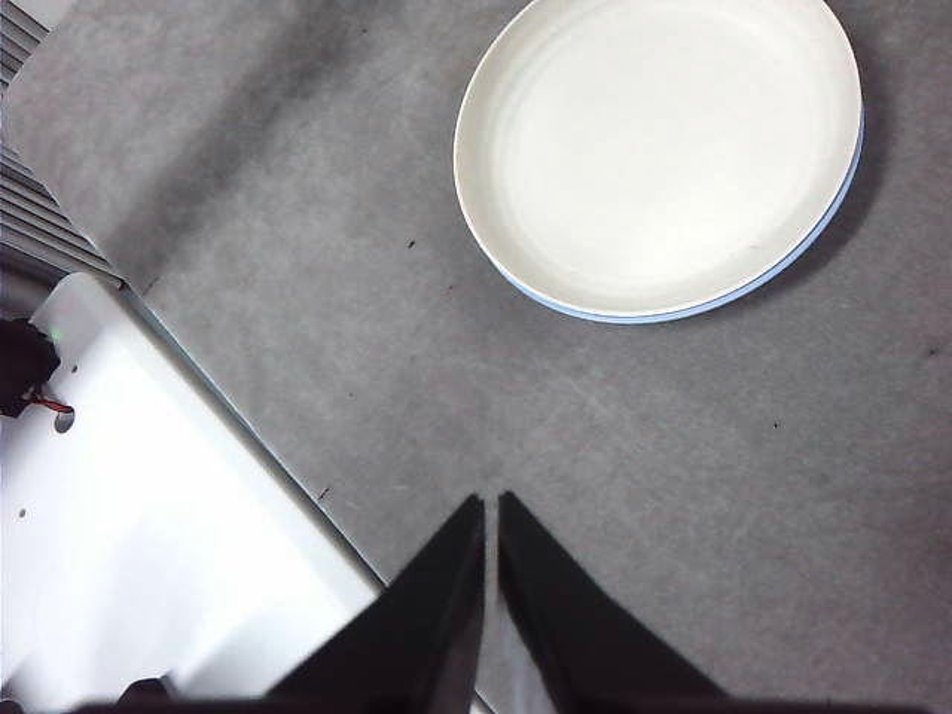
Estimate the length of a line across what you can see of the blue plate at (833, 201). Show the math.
Real size: about 20.2 cm
Edge pixels: (452, 162), (857, 162)
Size in the image = 857 - 452 = 405 px
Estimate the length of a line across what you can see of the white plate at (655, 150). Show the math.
Real size: about 20.3 cm
Edge pixels: (452, 162), (859, 162)
Size in the image = 859 - 452 = 407 px
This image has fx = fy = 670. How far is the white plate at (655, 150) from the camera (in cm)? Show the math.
Depth = focal length * real size / size in the image = 670 * 20.3 / 407 = 33.4 cm
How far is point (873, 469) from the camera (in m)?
0.29
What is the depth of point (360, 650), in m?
0.07
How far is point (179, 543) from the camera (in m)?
0.40
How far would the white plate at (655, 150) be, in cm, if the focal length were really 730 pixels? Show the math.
Depth = focal length * real size / size in the image = 730 * 20.3 / 407 = 36.4 cm
